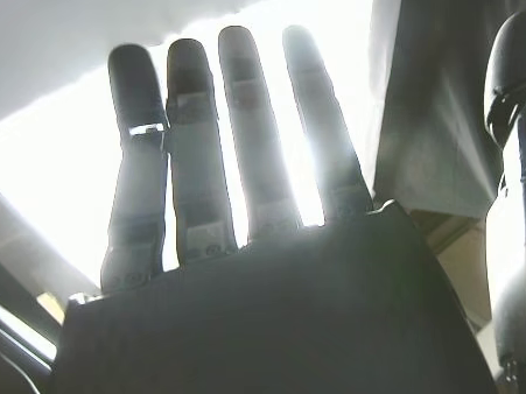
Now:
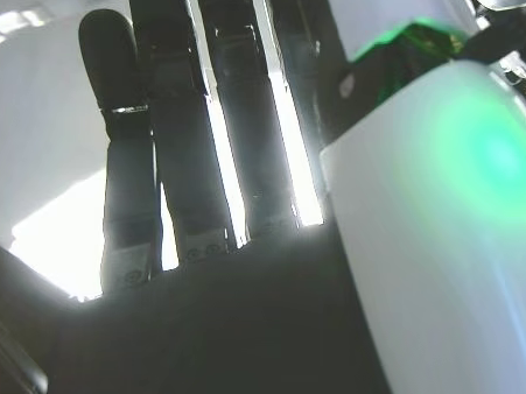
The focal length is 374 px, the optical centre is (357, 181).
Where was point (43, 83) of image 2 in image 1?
out of view
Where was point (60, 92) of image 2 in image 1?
out of view
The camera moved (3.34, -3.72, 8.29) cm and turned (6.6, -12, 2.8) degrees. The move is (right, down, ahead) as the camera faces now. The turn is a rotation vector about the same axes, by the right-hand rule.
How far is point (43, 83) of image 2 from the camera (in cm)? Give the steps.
Match in image 1: out of view, so can't triangulate
Estimated depth ≈ 25.4 cm
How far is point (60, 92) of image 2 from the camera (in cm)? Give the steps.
Match in image 1: out of view, so can't triangulate
Estimated depth ≈ 26.1 cm
